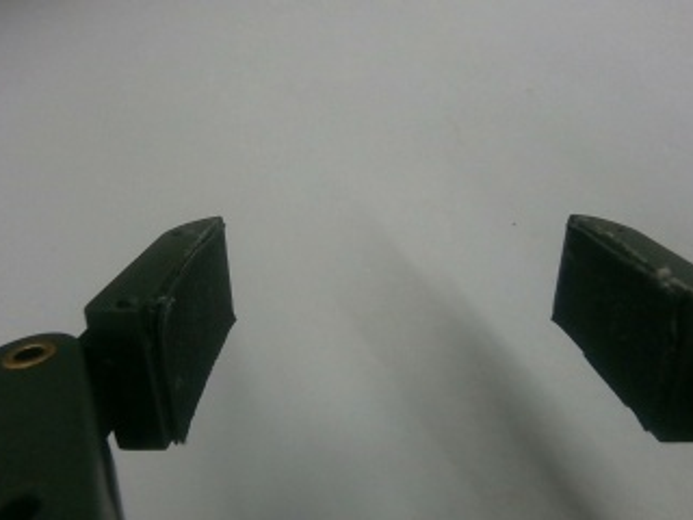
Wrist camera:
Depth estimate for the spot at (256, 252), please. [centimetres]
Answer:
About 16.7 cm from the camera.
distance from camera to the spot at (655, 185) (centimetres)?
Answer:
Depth: 14.6 cm.
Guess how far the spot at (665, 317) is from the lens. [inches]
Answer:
The depth is 2.7 in.
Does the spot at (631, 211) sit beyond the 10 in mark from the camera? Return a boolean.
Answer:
false
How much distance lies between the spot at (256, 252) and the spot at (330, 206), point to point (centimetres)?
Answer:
Estimated: 3.1 cm.
